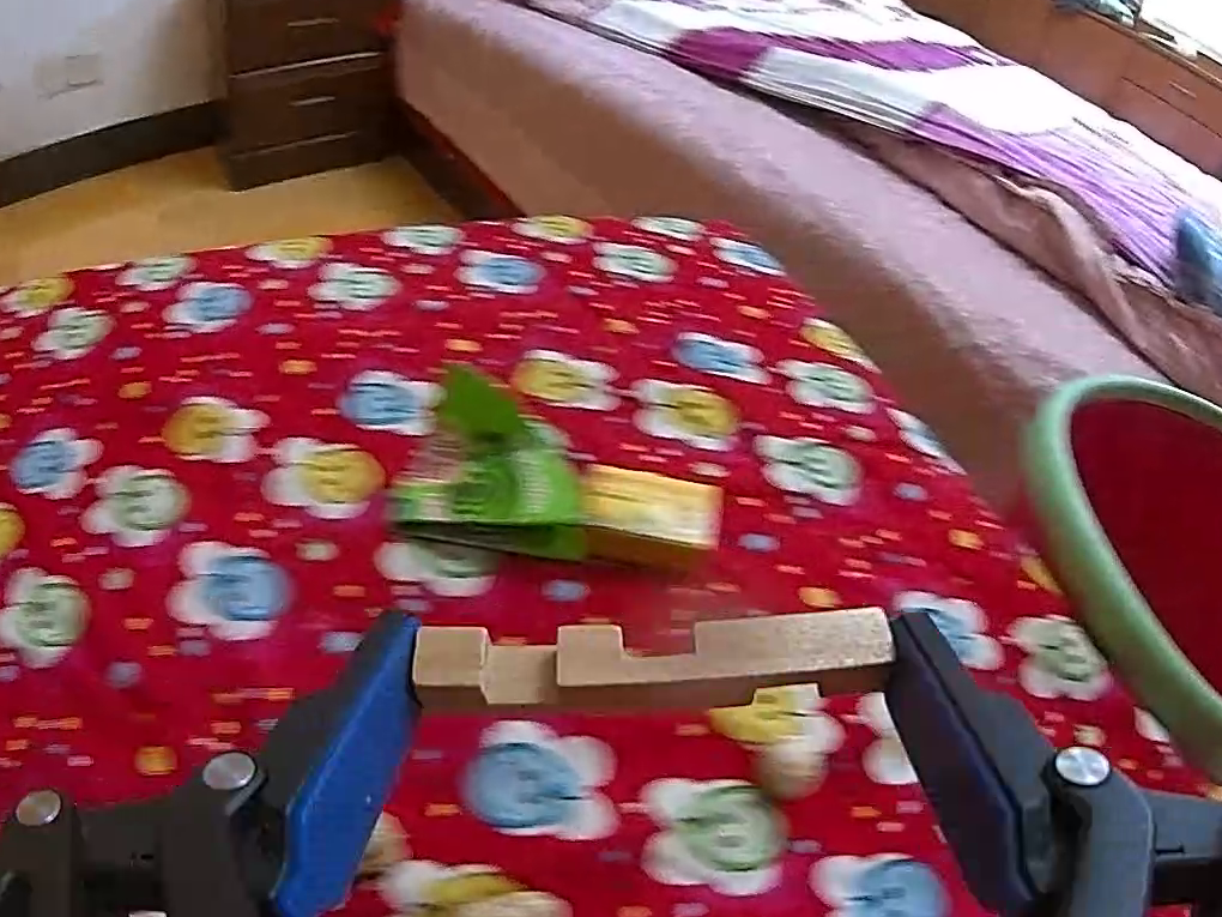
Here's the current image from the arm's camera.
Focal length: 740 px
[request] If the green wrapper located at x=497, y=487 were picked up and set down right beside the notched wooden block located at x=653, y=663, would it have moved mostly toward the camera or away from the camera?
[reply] toward the camera
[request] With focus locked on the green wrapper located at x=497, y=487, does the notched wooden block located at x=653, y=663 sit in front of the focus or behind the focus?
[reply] in front of the focus
